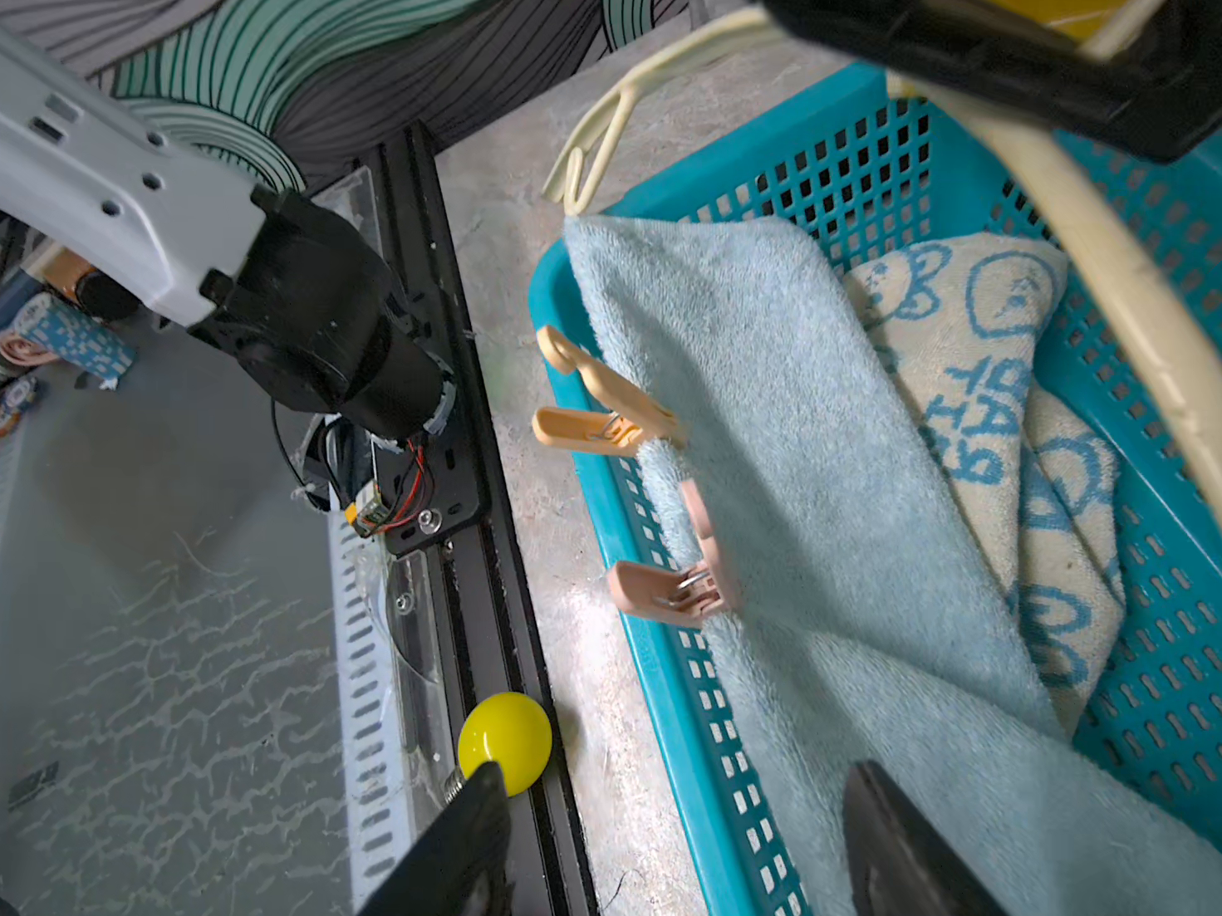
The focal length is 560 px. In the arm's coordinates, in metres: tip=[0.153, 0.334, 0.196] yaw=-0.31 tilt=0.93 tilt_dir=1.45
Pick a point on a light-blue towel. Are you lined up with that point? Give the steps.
Light-blue towel: pixel (801, 501)
Where the gripper would land if lowered straight down: (743, 778)
Error right in the image ~ 0.028 m
Error up in the image ~ 0.097 m
Image right, in the arm's axes = (cos(yaw), sin(yaw)) = (cos(-0.31), sin(-0.31)) = (0.952, -0.305)
Image up, in the arm's axes = (-sin(yaw), cos(yaw)) = (0.305, 0.952)
Move = error right * image right + error up * image up = 0.028 * (0.952, -0.305) + 0.097 * (0.305, 0.952) = (0.056, 0.084) m
Target = tip + move = (0.153, 0.334) + (0.056, 0.084) = (0.209, 0.418) m
Length of the move = sqrt(0.056**2 + 0.084**2) = 0.101 m
Lined up (within 0.02 m)? 0.101 >= 0.02, so no
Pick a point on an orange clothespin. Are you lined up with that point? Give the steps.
Orange clothespin: pixel (626, 399)
Where the gripper would land if lowered straight down: (743, 778)
Error right in the image ~ -0.023 m
Error up in the image ~ 0.101 m
Image right, in the arm's axes = (cos(yaw), sin(yaw)) = (cos(-0.31), sin(-0.31)) = (0.952, -0.305)
Image up, in the arm's axes = (-sin(yaw), cos(yaw)) = (0.305, 0.952)
Move = error right * image right + error up * image up = -0.023 * (0.952, -0.305) + 0.101 * (0.305, 0.952) = (0.009, 0.103) m
Target = tip + move = (0.153, 0.334) + (0.009, 0.103) = (0.162, 0.437) m
Length of the move = sqrt(0.009**2 + 0.103**2) = 0.103 m
Lined up (within 0.02 m)? 0.103 >= 0.02, so no
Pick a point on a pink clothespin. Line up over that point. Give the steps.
Pink clothespin: pixel (655, 594)
Where the gripper would land if lowered straight down: (743, 778)
Error right in the image ~ -0.016 m
Error up in the image ~ 0.045 m
Image right, in the arm's axes = (cos(yaw), sin(yaw)) = (cos(-0.31), sin(-0.31)) = (0.952, -0.305)
Image up, in the arm's axes = (-sin(yaw), cos(yaw)) = (0.305, 0.952)
Move = error right * image right + error up * image up = -0.016 * (0.952, -0.305) + 0.045 * (0.305, 0.952) = (-0.002, 0.048) m
Target = tip + move = (0.153, 0.334) + (-0.002, 0.048) = (0.151, 0.382) m
Length of the move = sqrt((-0.002)**2 + 0.048**2) = 0.048 m
Lined up before moving (within 0.02 m)? 0.048 >= 0.02, so no
